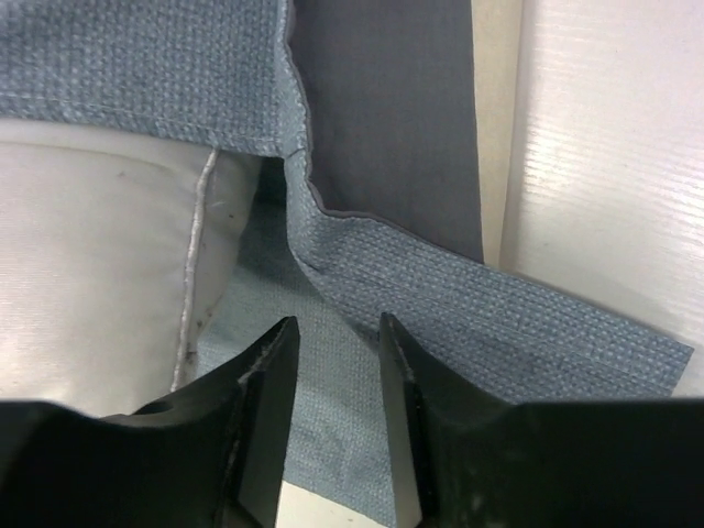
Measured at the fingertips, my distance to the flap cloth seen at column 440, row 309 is 0.04 m.
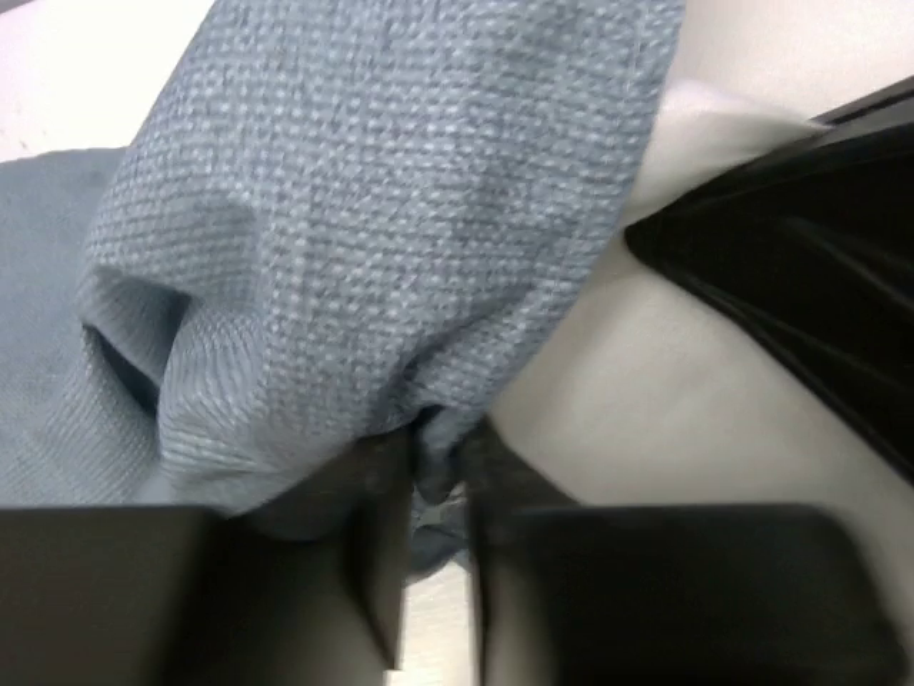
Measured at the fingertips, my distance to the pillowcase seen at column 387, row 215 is 0.07 m.
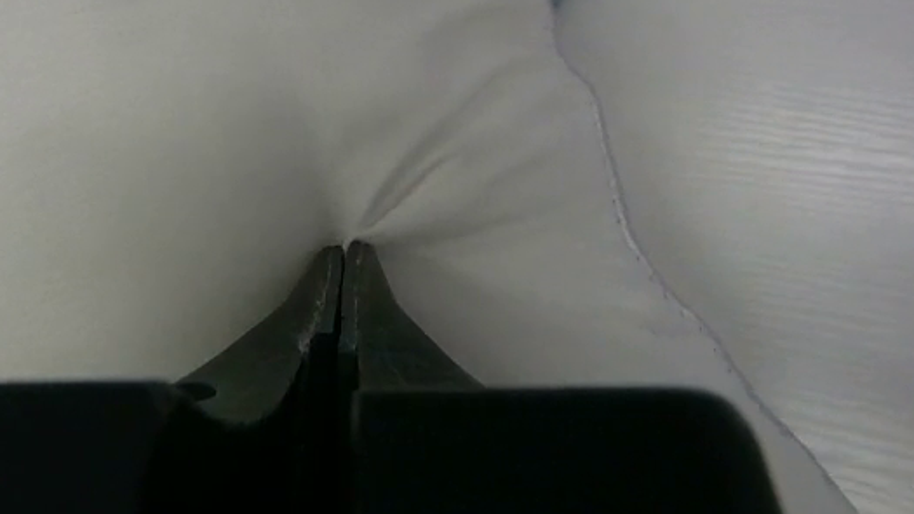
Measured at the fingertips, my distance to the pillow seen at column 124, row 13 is 0.14 m.
